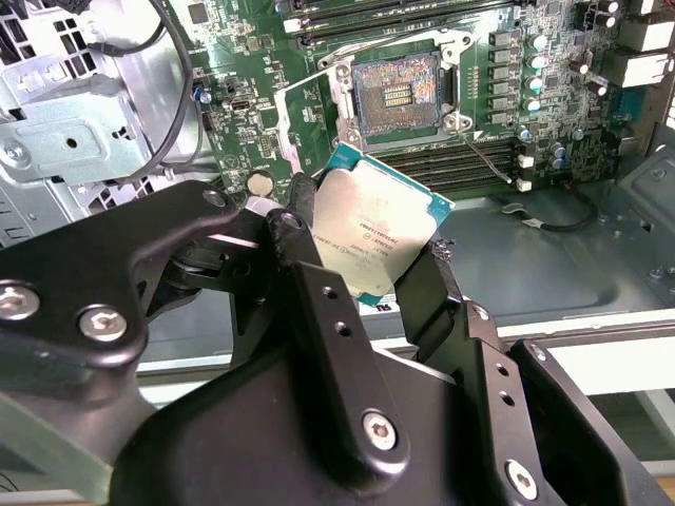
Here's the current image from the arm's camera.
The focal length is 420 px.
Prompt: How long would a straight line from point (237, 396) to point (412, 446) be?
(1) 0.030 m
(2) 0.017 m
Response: 1

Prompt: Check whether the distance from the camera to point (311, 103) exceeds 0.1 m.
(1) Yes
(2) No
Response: 1

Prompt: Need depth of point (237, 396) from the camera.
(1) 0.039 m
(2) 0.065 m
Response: 2

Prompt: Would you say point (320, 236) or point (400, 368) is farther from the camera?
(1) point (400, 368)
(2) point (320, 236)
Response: 2

